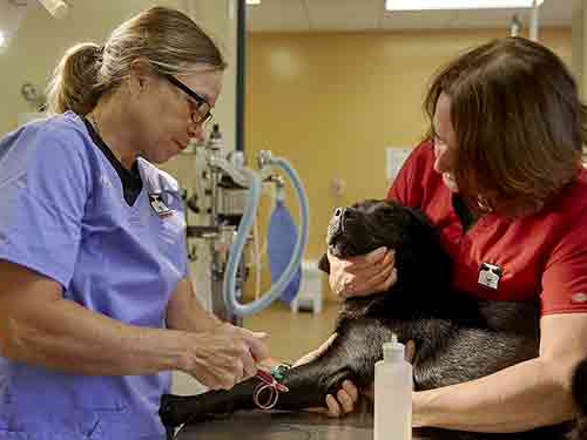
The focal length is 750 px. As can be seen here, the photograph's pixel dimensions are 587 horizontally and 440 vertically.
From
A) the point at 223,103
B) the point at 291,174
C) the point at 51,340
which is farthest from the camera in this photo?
the point at 223,103

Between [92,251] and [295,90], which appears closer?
[92,251]

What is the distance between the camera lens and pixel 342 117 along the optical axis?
6010 millimetres

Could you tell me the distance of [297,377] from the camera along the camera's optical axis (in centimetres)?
114

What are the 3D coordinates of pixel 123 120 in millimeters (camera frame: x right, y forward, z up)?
(-238, 1052, 140)

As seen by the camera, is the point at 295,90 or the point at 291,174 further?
the point at 295,90

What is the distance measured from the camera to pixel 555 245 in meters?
1.02

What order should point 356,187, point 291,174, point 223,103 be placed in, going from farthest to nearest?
1. point 356,187
2. point 223,103
3. point 291,174

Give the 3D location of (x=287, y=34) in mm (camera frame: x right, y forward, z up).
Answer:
(-52, 6000, 1478)

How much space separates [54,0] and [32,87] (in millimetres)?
1267

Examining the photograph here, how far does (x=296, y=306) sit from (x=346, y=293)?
4169mm

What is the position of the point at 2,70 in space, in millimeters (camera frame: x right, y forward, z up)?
(-993, 2559, 509)

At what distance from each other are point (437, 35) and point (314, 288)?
221cm

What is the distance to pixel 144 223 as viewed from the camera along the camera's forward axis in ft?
3.56

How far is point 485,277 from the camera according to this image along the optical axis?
3.64 ft

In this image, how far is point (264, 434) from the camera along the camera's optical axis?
1.05 meters

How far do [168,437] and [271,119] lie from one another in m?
5.01

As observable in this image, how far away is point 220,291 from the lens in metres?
2.51

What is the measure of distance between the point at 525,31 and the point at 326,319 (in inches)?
98.1

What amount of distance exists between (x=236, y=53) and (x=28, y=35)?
0.85 metres

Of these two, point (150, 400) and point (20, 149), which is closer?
point (20, 149)

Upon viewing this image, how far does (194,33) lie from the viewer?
1.08 m

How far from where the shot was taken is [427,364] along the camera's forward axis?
1134 mm
